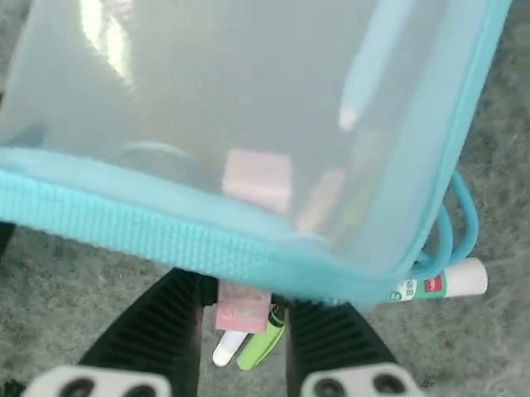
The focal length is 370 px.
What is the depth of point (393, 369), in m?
0.079
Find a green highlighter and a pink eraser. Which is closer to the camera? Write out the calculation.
Green highlighter: at (262, 343), depth: about 22.7 cm
Pink eraser: at (243, 306), depth: about 12.5 cm
Compare the depths: 12.5 < 22.7
Answer: pink eraser
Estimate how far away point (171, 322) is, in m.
0.095
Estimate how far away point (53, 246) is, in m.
0.209
